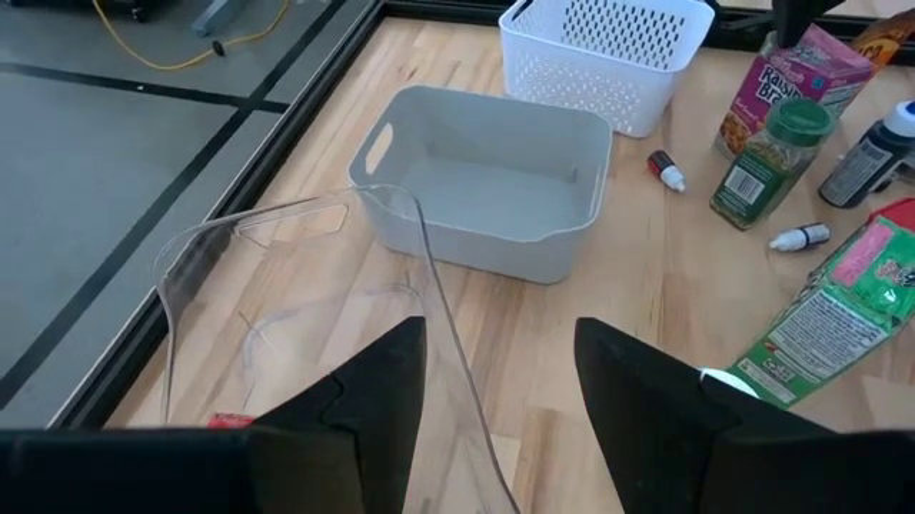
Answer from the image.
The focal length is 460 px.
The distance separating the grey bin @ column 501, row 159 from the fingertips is 370 millimetres.
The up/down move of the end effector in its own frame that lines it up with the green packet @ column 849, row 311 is 50 millimetres down.
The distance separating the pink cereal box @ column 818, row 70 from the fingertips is 394 millimetres.
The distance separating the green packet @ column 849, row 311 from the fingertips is 229 millimetres.
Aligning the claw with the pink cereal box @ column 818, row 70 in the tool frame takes 262 millimetres to the right and 73 millimetres up.
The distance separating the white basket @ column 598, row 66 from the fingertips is 416 millimetres.
